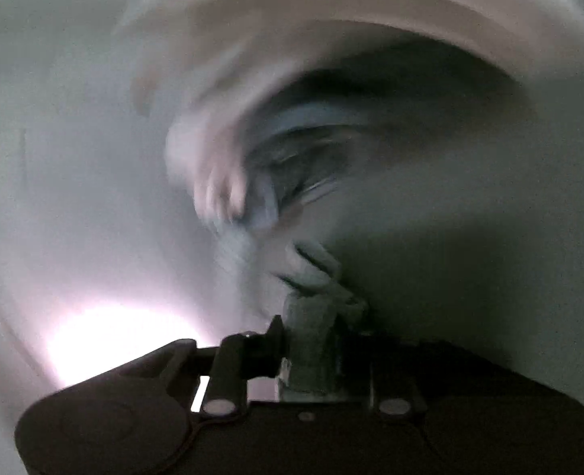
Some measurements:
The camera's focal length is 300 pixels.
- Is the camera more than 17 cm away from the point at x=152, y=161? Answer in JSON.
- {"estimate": true}
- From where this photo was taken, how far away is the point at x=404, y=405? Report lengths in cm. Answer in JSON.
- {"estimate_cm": 5.5}
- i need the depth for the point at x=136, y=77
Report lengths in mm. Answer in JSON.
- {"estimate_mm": 387}
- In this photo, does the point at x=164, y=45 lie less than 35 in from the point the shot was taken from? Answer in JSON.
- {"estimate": true}
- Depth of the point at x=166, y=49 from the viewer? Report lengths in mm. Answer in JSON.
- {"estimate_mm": 366}
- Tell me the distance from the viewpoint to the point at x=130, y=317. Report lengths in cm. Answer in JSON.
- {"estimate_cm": 38.5}
